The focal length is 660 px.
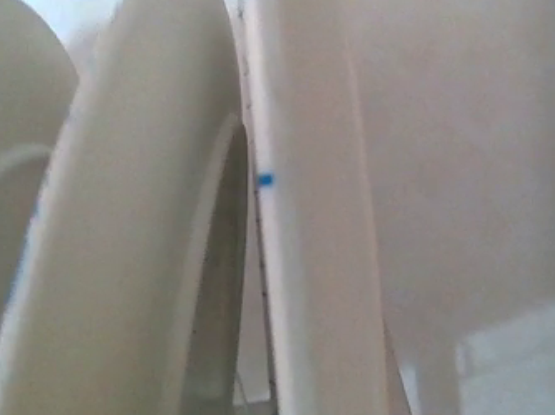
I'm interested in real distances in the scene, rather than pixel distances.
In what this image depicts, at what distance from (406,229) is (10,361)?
0.311 meters

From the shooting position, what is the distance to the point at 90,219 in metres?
0.081

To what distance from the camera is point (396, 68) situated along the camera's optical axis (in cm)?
33.8

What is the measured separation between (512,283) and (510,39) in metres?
0.140

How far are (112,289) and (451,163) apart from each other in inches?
11.56

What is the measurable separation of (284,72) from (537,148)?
1.072 feet

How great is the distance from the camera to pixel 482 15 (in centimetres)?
32.9

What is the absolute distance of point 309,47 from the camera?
0.194 feet

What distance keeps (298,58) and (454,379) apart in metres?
0.370

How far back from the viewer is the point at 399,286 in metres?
0.375

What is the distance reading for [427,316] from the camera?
1.243 feet

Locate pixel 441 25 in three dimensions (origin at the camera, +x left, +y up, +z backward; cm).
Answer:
(-8.5, 9.5, -33.1)

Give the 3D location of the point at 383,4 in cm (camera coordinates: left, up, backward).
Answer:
(-5.4, 10.4, -32.9)

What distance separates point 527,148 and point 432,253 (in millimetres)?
79

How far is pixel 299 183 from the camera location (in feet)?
0.180

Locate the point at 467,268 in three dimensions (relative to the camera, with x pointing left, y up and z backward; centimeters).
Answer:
(-11.0, -3.5, -36.9)

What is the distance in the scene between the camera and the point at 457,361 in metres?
0.387

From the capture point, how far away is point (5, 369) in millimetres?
69
